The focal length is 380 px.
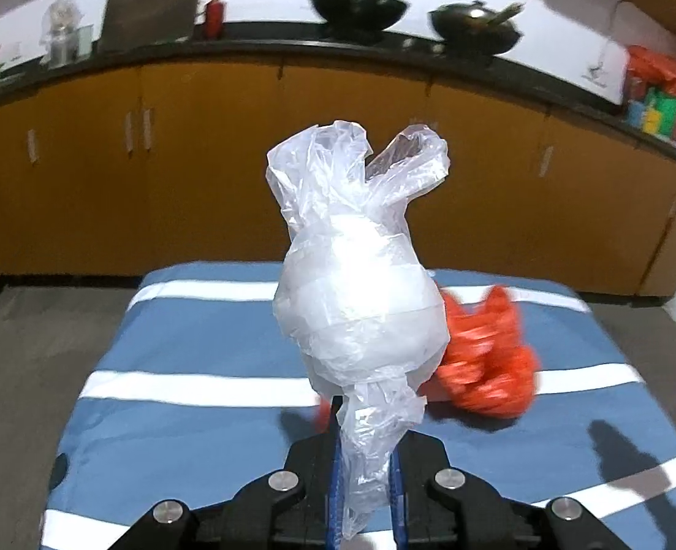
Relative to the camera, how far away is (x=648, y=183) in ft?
3.340

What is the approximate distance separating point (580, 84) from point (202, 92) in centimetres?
158.1

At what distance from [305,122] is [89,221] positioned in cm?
72.5

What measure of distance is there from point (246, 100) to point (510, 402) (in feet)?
2.954

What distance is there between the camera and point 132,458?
20.9 cm

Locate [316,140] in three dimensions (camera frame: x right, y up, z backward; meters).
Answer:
(-0.007, 0.042, -0.114)

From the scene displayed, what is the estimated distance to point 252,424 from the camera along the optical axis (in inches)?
9.84

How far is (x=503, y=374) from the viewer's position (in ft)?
0.787

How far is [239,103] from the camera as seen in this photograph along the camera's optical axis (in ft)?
2.852

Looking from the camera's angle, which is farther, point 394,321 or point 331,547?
point 394,321

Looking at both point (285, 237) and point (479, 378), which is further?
point (285, 237)

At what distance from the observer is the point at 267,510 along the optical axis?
0.063 m

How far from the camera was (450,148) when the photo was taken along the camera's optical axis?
0.971 m

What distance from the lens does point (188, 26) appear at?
3.653ft

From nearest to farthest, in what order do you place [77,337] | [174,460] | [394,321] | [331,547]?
[331,547], [394,321], [174,460], [77,337]

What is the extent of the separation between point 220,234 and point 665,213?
165.3cm

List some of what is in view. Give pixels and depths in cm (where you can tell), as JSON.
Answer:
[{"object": "clear white bag", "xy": [357, 294]}, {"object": "counter", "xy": [216, 45], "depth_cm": 77.2}]

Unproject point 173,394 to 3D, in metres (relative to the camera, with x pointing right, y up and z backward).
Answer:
(-0.129, -0.089, -0.262)
